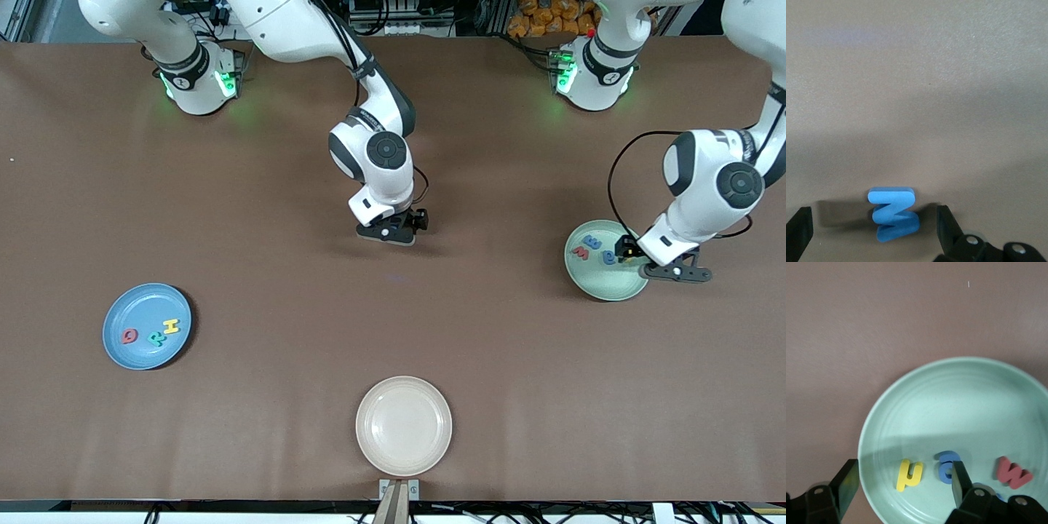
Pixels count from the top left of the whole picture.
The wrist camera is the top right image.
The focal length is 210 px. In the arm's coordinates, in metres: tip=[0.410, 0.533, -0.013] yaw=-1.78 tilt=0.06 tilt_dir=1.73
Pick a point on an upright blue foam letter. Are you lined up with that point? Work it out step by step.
Upright blue foam letter: at (893, 214)
Where the gripper would land: (874, 208)
Offset right in the image ≈ 0.015 m
Offset up in the image ≈ 0.005 m, after correcting for the viewing angle (in raw pixels, the point is below the landing spot)
Image right, in the arm's axes = (cos(yaw), sin(yaw)) = (cos(-1.78), sin(-1.78)) = (-0.208, -0.978)
Image up, in the arm's axes = (-sin(yaw), cos(yaw)) = (0.978, -0.208)
Move = offset right · image right + offset up · image up = 0.015 · (-0.208, -0.978) + 0.005 · (0.978, -0.208) = (0.002, -0.016) m
Target = tip + move = (0.410, 0.533) + (0.002, -0.016) = (0.412, 0.517) m
Length of the move = √(0.002² + (-0.016)²) = 0.016 m
Lined up (within 0.02 m)? 0.016 < 0.02, so yes
